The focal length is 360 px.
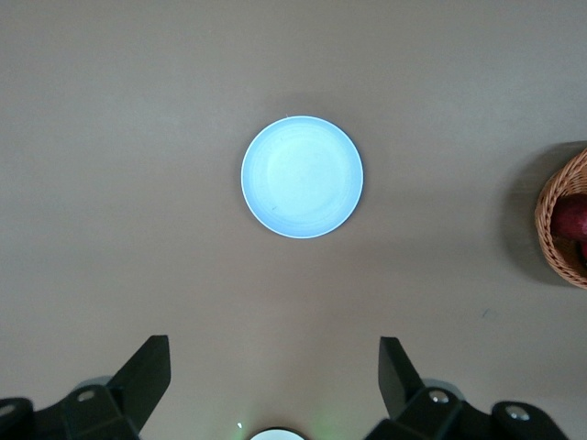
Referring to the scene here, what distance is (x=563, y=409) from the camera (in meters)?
0.67

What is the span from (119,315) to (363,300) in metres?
0.46

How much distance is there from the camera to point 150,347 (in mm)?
137

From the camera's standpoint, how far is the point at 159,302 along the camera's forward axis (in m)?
0.66

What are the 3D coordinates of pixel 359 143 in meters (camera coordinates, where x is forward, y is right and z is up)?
(0.592, 0.106, 0.134)

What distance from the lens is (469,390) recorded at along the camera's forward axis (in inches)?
26.48

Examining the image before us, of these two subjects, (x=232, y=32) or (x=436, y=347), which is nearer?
(x=232, y=32)

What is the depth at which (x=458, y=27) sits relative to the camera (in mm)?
553

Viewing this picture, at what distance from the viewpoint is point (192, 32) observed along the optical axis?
1.861 ft

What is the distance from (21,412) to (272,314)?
57.2cm

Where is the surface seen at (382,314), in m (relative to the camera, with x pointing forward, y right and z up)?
(0.649, 0.156, -0.166)

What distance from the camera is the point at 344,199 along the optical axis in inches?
23.40

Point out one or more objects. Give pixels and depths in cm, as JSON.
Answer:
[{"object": "blue plate", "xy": [304, 177], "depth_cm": 60.1}, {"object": "apple", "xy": [573, 221], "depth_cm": 51.5}]

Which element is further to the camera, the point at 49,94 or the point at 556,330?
the point at 556,330

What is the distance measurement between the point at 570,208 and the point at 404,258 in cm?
25.5

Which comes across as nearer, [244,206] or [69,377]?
[244,206]

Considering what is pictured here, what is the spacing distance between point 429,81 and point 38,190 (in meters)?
0.70

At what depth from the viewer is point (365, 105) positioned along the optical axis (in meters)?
0.58
